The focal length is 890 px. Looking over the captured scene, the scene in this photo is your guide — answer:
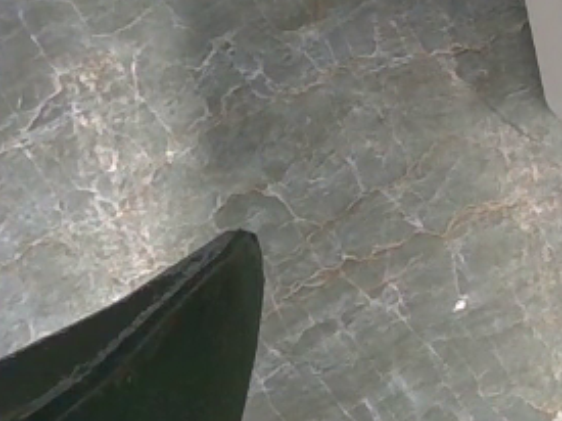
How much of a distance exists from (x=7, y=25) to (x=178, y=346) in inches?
7.31

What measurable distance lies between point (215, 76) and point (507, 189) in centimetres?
10.1

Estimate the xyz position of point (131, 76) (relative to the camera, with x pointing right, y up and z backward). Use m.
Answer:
(-0.043, 0.040, -0.276)

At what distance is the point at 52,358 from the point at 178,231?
18.8 cm

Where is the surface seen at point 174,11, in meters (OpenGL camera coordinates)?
(-0.031, 0.060, -0.272)

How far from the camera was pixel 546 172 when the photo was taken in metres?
0.289

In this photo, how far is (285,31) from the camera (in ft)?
0.902

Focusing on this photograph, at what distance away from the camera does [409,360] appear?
30.2 centimetres

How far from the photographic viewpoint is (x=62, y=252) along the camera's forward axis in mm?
288

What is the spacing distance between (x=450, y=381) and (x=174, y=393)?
0.685ft

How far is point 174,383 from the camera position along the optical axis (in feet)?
0.366

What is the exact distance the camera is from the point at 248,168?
0.284 m

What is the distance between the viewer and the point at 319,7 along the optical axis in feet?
0.897

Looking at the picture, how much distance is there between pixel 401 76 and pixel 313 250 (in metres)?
0.063

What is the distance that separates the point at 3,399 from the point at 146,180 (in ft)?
0.648

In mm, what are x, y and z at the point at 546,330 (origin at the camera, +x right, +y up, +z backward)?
(93, -42, -302)

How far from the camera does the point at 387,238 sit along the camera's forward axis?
29.2 cm

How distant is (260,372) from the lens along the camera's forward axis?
300 mm
